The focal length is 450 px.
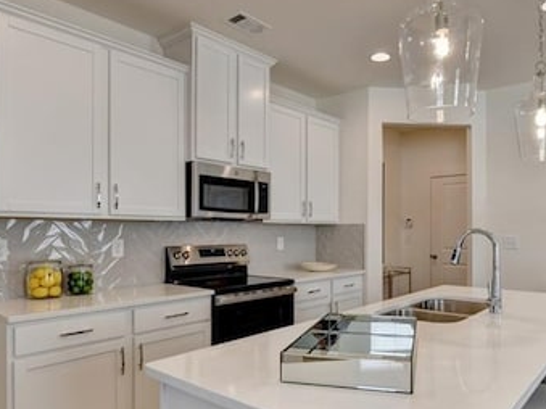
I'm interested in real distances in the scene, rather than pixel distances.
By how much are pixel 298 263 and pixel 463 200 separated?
2.49 metres

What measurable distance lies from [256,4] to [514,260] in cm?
324

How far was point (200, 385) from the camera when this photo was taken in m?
1.17

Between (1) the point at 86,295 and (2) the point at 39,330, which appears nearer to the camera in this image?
(2) the point at 39,330

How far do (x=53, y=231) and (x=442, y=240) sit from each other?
4.50 metres

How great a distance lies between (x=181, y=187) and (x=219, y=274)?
0.86 metres

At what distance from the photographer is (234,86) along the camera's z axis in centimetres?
332

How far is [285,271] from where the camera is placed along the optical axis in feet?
13.9

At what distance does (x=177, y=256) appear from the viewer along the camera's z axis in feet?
11.0

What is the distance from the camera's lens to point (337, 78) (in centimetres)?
406

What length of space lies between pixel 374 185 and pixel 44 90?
2799mm

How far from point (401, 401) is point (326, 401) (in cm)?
18

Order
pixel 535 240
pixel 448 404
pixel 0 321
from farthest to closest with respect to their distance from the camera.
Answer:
1. pixel 535 240
2. pixel 0 321
3. pixel 448 404

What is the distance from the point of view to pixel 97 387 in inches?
93.7

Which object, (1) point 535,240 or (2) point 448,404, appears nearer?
(2) point 448,404

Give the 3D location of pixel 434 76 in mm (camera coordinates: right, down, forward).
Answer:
(616, -485, 1671)

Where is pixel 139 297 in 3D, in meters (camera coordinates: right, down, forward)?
(-0.75, 0.53, 2.63)

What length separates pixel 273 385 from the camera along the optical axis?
3.76 feet

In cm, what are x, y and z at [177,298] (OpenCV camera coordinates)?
(-54, 55, 268)

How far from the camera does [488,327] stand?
1.75m

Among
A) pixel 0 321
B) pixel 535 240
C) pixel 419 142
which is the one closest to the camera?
pixel 0 321

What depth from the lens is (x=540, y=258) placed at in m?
3.91

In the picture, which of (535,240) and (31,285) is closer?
(31,285)
